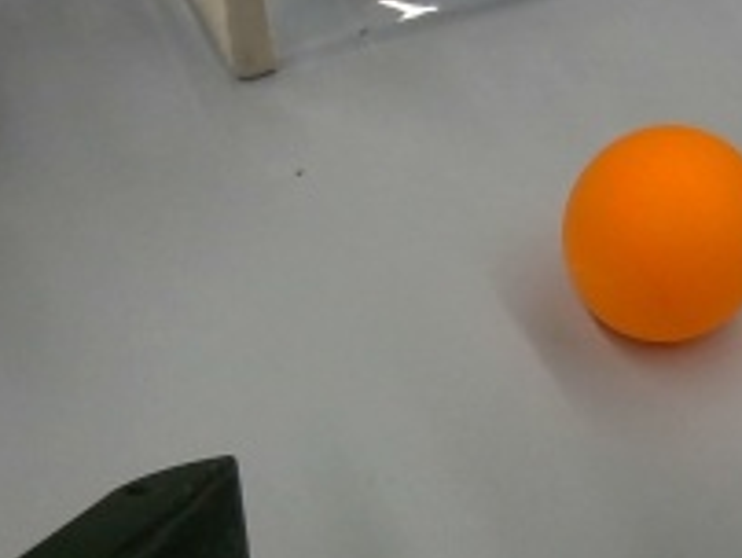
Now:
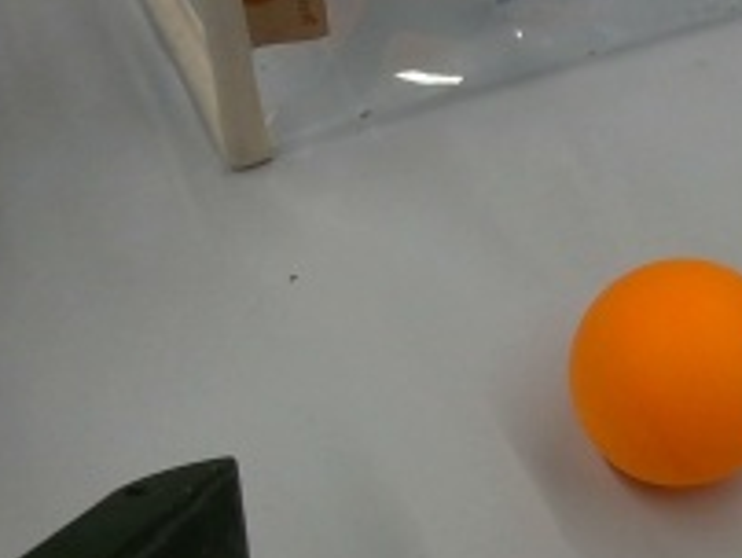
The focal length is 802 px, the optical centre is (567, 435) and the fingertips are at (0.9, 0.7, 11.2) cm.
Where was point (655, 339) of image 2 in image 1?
[645, 197]
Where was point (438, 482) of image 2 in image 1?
[440, 345]
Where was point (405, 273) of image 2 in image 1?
[405, 168]
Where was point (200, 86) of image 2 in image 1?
[206, 0]
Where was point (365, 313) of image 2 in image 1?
[368, 203]
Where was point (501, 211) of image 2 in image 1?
[493, 114]
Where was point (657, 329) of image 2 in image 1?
[646, 188]
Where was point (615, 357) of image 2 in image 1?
[606, 216]
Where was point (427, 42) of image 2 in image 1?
out of view
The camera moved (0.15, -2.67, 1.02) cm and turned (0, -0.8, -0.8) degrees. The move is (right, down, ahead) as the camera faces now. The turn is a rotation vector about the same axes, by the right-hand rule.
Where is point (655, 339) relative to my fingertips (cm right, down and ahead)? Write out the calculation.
Match in image 1: (645, 197)
Lens distortion: small
Without the rotation = (645, 197) rotated by (0, 0.8, 0.8) degrees = (660, 198)
Disparity in y = 198 − 339 = -141 px
Pixels from centre = 198 − 435 = -237 px
Depth = (focal length × move down − pixels from centre × move ahead) / disparity = (802 × (-2.67) − (-237) × 1.02) / (-141) = (-2141.34 − (-241.74)) / (-141) = -1899.6 / (-141) = 13.5 cm
Right of the camera = (x − centre x) × depth / focal length = (655 − 567) × 13.5 / 802 = 1.5 cm
Down from the camera = (y − centre y) × depth / focal length = (339 − 435) × 13.5 / 802 = -1.6 cm
From the fingertips = (right, down, depth) − fingertips = (1.5, -1.6, 13.5) − (0.9, 0.7, 11.2) = (0.6, -2.3, 2.3) cm
Would closing now pinch that exact spot? no
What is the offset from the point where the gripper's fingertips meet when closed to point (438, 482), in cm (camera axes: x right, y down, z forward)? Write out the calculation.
Match in image 1: (440, 345)
Lens distortion: small
Without the rotation = (440, 345) rotated by (0, 0.8, 0.8) degrees = (453, 344)
Disparity in y = 344 − 482 = -138 px
Pixels from centre = 344 − 435 = -91 px
Depth = (focal length × move down − pixels from centre × move ahead) / disparity = (802 × (-2.67) − (-91) × 1.02) / (-138) = (-2141.34 − (-92.82)) / (-138) = -2048.52 / (-138) = 14.8 cm
Right of the camera = (x − centre x) × depth / focal length = (438 − 567) × 14.8 / 802 = -2.4 cm
Down from the camera = (y − centre y) × depth / focal length = (482 − 435) × 14.8 / 802 = 0.9 cm
From the fingertips = (right, down, depth) − fingertips = (-2.4, 0.9, 14.8) − (0.9, 0.7, 11.2) = (-3.3, 0.2, 3.6) cm
Would closing now pinch that exact spot? no
